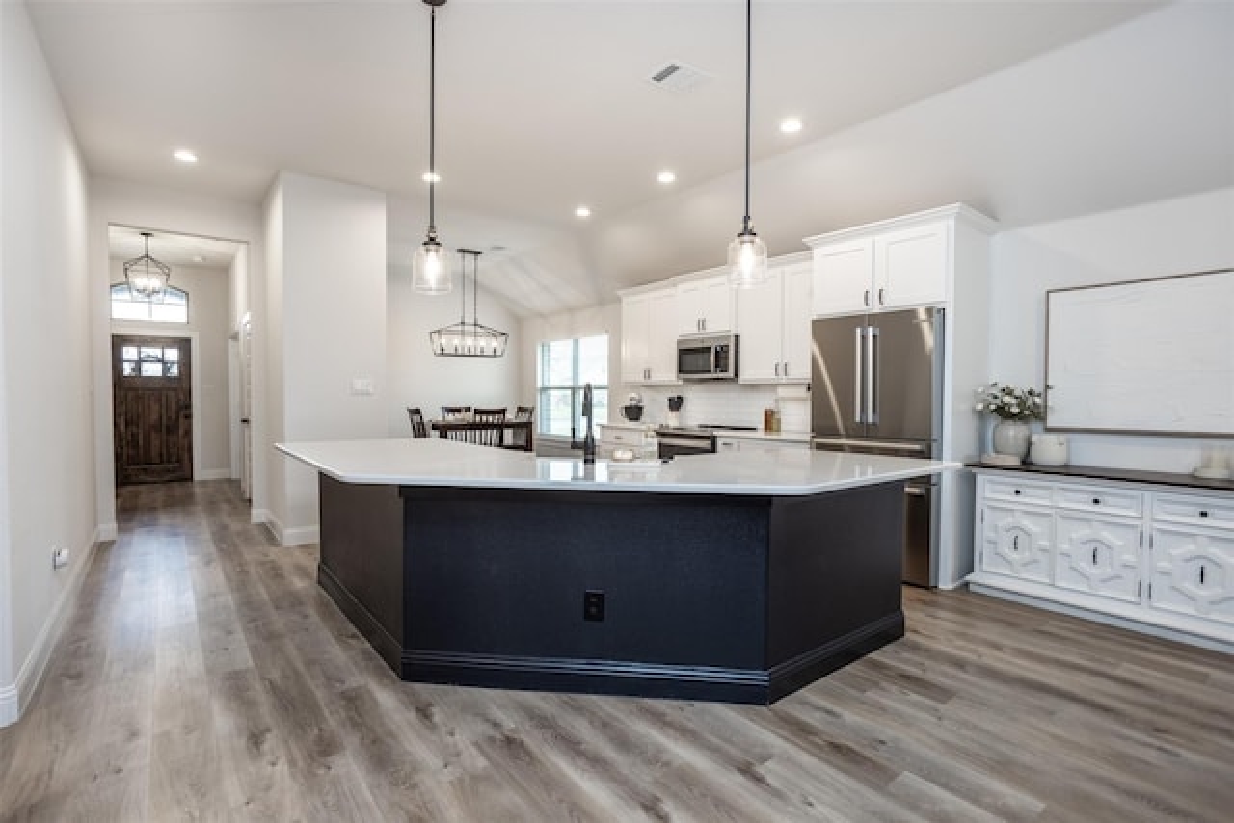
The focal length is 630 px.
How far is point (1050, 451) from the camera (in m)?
3.73
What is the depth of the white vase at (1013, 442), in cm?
383.2
